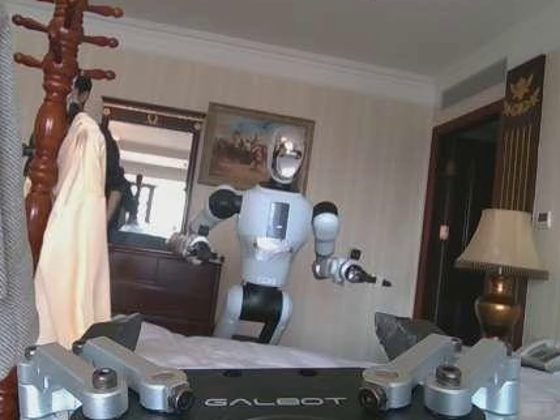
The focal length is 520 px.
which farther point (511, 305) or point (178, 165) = point (178, 165)
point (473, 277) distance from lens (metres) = 3.91
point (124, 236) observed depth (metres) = 3.48
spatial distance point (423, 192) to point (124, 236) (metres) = 2.32
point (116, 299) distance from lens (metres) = 3.09
